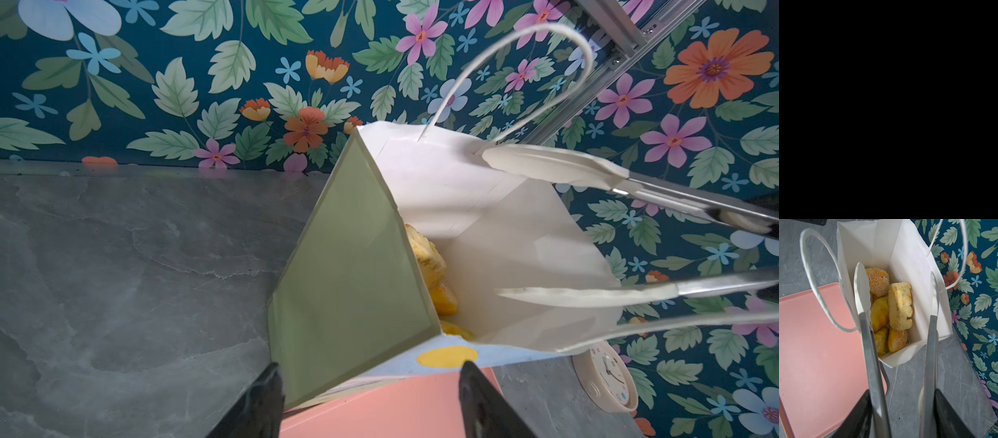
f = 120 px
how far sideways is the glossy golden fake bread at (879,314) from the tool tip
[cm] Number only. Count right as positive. -5.2
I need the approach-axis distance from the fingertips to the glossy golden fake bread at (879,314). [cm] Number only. 23.2
